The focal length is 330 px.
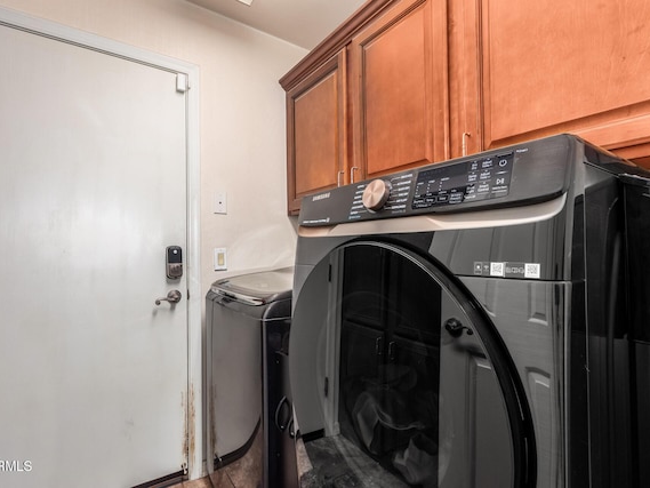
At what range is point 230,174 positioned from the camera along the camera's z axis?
184cm

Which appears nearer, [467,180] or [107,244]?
[467,180]

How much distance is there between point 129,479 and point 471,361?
1.75m

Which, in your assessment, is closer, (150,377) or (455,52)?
(455,52)

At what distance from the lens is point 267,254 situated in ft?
6.45

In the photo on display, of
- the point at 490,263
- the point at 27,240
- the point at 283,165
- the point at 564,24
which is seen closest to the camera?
the point at 490,263

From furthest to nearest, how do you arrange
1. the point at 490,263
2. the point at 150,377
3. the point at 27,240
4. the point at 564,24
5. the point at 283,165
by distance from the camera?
the point at 283,165 > the point at 150,377 > the point at 27,240 > the point at 564,24 > the point at 490,263

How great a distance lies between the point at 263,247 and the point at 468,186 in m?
1.52

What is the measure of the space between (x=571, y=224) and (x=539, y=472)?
334mm

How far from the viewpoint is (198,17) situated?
1745 millimetres

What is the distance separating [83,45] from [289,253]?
140 cm

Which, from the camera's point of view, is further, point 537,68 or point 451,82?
point 451,82

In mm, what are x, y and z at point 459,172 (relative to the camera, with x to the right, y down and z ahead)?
(236, -126, 590)

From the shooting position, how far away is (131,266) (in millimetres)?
1544

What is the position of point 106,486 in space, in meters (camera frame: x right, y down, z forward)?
(-0.98, 1.08, 1.46)

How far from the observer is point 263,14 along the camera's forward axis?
1789mm

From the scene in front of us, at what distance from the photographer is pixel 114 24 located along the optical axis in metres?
1.53

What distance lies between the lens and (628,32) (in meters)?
0.78

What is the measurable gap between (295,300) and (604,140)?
0.87 m

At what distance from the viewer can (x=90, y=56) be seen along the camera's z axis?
1.47 metres

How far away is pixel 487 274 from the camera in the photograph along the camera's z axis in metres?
0.52

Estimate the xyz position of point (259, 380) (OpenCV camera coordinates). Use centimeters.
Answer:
(-22, 45, 110)

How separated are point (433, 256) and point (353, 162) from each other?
104 cm
